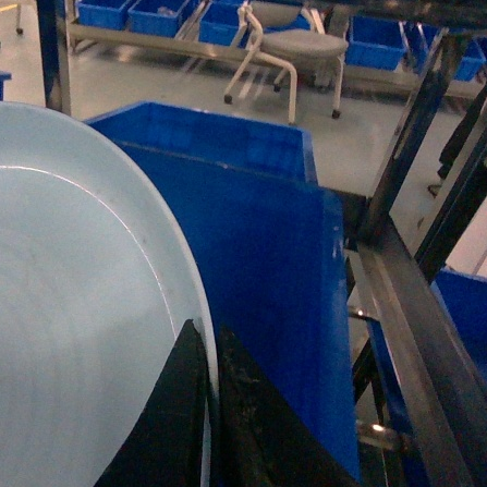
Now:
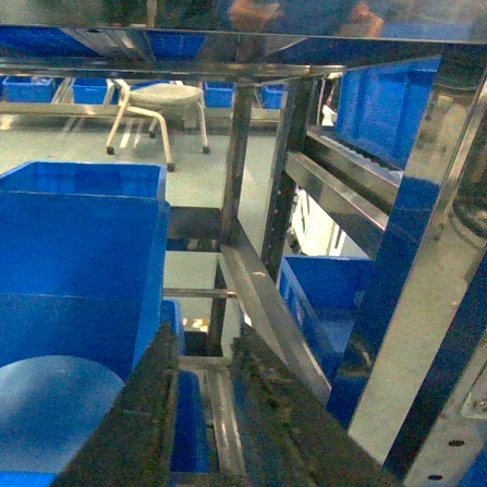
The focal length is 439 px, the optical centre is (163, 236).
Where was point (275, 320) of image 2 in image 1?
[453, 394]
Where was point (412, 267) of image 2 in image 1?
out of view
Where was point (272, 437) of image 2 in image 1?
on the gripper
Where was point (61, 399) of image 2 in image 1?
hidden
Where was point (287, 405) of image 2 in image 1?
on the gripper
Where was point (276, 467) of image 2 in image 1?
on the gripper
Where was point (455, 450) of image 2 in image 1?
out of view
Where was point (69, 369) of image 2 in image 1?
hidden
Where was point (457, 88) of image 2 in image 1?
out of view
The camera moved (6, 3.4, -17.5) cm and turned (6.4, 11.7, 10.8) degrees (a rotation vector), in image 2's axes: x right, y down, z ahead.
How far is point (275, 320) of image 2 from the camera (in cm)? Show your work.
Same point in image 1: (453, 394)
Lens distortion: small
Corrected for the turn = (453, 394) rotated by (-6.4, -11.7, -10.8) degrees = (372, 384)
Shift in x = 372 - 275 = 97 px
Pixels from centre = 372 - 163 = 209 px
Depth = (focal length · move right - pixels from centre · move ahead) / shift = (439 · 6 - 209 · (-17.5)) / 97 = (2634 - (-3657.5)) / 97 = 6291.5 / 97 = 64.9 cm
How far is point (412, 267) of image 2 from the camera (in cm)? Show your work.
Same point in image 1: out of view, so can't triangulate
Estimated depth ≈ 23.9 cm
